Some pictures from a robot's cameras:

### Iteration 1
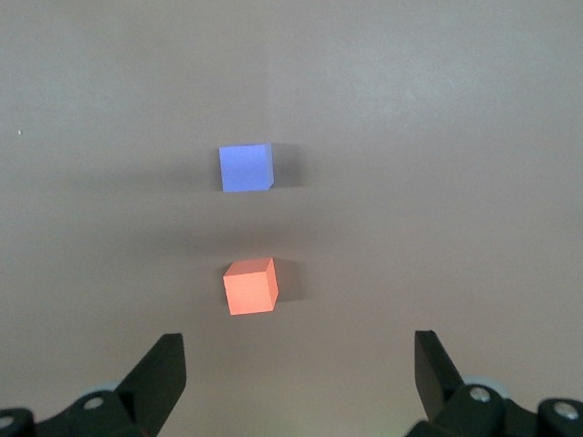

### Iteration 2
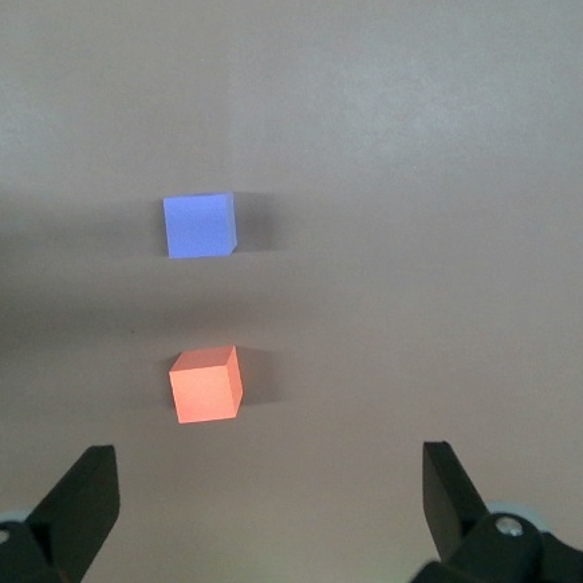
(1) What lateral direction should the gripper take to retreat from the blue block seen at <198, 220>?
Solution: Right.
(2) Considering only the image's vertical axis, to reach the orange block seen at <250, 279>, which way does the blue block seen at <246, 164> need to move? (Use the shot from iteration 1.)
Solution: Down.
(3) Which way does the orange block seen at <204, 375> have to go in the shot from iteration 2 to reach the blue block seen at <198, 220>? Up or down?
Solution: Up.
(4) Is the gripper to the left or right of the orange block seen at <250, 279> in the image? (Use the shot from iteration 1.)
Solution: Right.
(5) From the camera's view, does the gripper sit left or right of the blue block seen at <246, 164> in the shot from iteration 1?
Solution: Right.
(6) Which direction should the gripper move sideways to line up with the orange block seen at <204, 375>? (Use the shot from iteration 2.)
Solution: Left.
